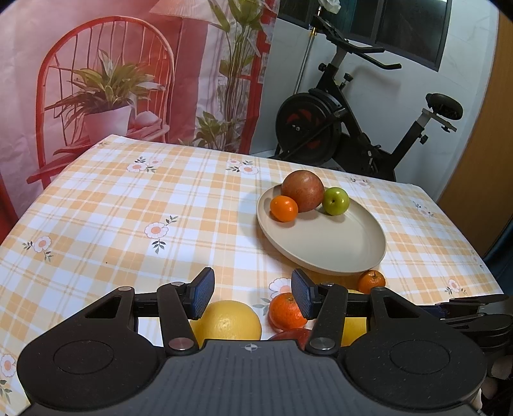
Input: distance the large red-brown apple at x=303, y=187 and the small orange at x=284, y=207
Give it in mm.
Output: 43
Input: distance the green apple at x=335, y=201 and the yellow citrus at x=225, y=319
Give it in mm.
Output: 260
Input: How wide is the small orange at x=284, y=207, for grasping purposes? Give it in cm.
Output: 3.9
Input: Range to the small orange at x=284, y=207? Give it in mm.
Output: 328
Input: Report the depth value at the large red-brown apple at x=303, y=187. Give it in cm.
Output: 33.6
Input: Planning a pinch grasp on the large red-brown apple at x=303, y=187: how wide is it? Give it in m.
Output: 0.063
